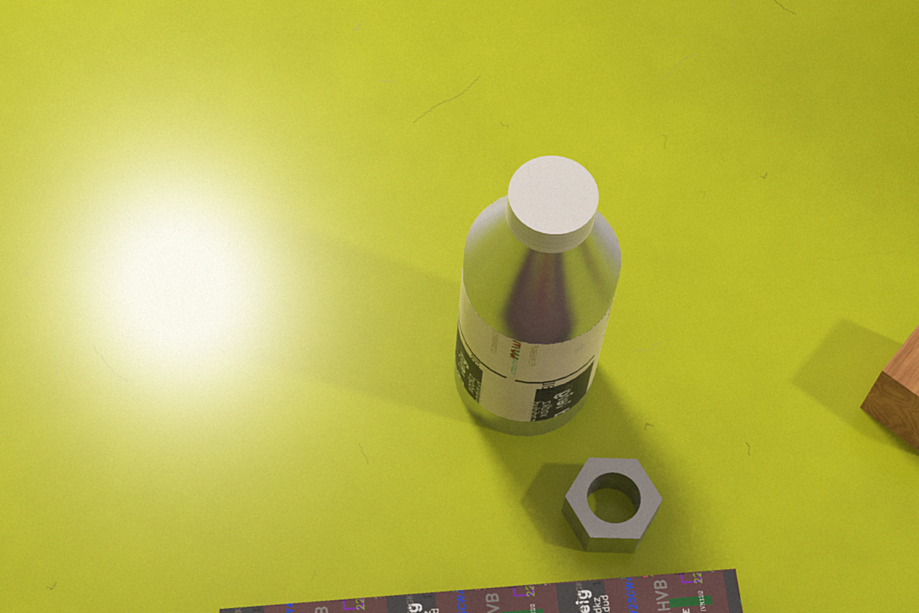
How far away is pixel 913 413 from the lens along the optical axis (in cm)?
68.8

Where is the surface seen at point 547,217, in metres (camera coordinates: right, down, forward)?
(0.029, -0.029, 0.584)

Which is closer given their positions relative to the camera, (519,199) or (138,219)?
(519,199)

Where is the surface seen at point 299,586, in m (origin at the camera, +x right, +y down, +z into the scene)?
(-0.060, 0.106, 0.670)

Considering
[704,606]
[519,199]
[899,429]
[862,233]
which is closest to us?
[519,199]

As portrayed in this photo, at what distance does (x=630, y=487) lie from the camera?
683 millimetres

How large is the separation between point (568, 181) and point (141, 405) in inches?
8.33

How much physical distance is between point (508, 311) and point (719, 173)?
18.3 centimetres

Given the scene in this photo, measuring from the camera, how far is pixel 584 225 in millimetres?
584

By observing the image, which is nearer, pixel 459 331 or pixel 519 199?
pixel 519 199

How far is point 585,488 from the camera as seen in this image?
67.4 cm

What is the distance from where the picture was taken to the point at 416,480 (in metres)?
0.691

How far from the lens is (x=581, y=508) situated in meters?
0.671

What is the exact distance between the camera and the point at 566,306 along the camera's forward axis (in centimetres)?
61.0

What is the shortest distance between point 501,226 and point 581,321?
45 mm

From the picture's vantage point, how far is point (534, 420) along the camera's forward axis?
0.687 metres

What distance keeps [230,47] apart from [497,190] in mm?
136
